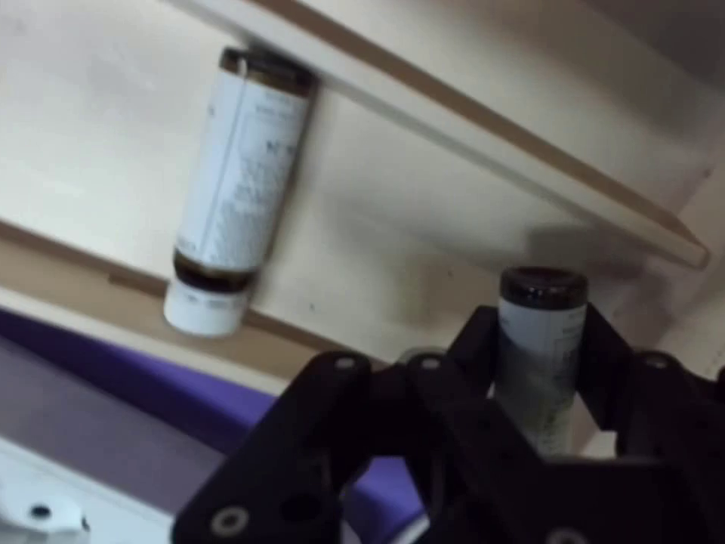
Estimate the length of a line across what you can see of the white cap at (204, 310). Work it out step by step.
Actual size ≈ 1.3 cm
Edges: (200, 335), (208, 291)
Size in the image = √((208 - 200)² + (335 - 291)²) = 45 px
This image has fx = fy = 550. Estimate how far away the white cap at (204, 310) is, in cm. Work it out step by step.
Distance from the camera = focal length · actual size / size in the image = 550 · 1.3 / 45 = 15.9 cm
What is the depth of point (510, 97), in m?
0.170
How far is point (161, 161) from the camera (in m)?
0.158
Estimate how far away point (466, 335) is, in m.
0.146
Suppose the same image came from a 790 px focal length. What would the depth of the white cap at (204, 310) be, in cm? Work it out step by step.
Distance from the camera = focal length · actual size / size in the image = 790 · 1.3 / 45 = 22.8 cm
